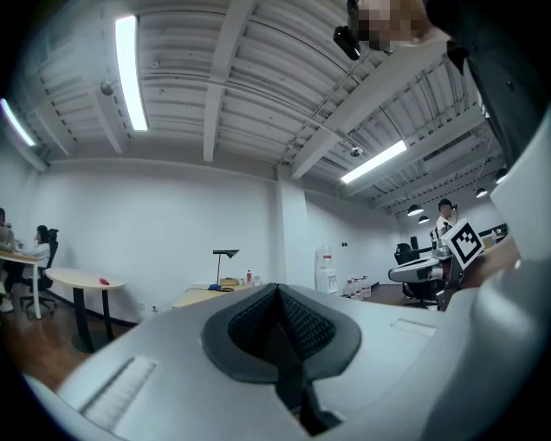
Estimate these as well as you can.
distance from camera to the surface at (x=331, y=158)	2.49 m
closer: the surface at (x=243, y=199) or the surface at (x=230, y=110)	the surface at (x=230, y=110)
the surface at (x=210, y=253) depth (from camera)	1.79 m
far object the surface at (x=358, y=113) vs the surface at (x=214, y=262)	the surface at (x=214, y=262)
